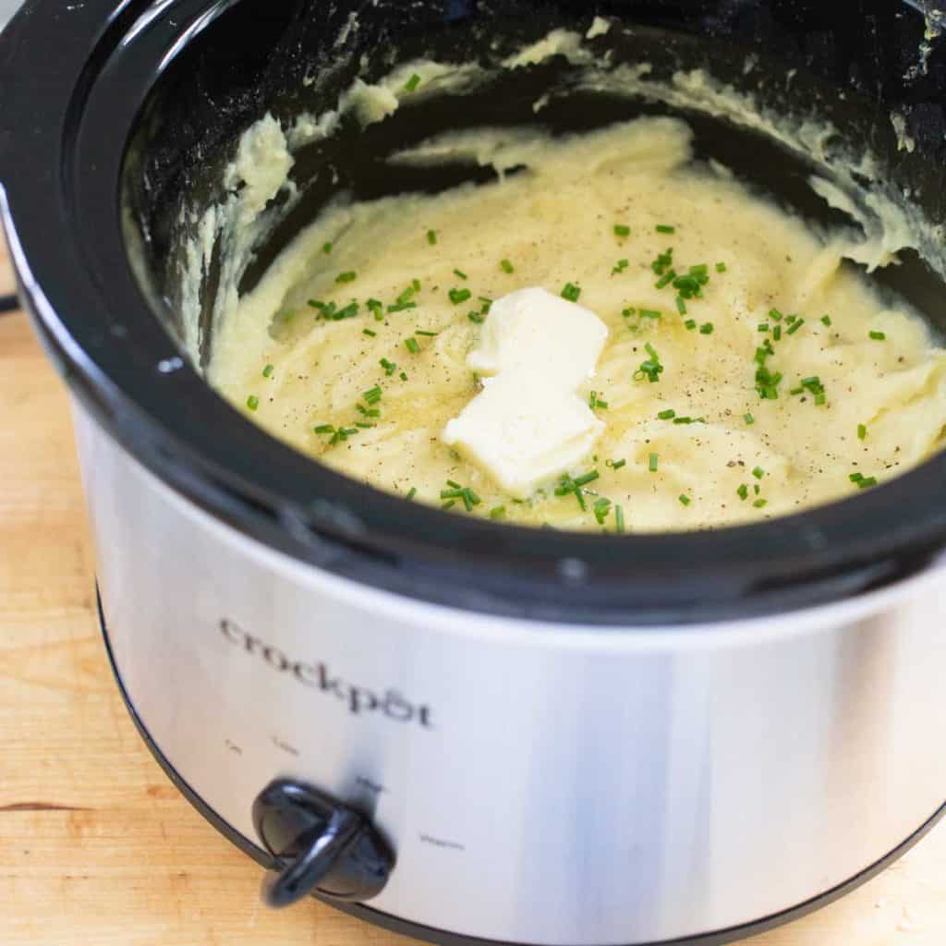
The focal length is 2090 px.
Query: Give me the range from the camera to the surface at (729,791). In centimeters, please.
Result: 50.1
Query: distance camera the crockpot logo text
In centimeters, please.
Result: 48.2
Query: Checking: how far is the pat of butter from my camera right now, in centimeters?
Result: 64.0
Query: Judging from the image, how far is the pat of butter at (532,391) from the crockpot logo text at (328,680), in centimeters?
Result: 18.1
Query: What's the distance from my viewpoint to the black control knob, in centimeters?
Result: 50.7
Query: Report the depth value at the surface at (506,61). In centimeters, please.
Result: 69.5
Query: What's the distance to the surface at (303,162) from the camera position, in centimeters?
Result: 67.8
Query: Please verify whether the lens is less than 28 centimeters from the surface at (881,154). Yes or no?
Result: no
